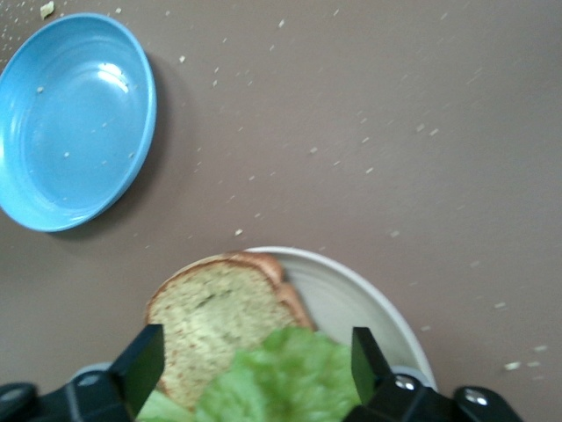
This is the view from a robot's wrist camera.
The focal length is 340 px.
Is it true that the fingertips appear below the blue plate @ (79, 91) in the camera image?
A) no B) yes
B) yes
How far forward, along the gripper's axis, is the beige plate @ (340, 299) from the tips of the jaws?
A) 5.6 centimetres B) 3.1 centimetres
A) 5.6 centimetres
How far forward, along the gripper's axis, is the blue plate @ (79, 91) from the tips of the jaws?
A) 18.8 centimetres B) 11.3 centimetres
A) 18.8 centimetres
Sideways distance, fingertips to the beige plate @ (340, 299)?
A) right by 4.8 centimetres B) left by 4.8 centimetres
A) right by 4.8 centimetres
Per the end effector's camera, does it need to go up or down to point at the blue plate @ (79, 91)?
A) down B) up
B) up
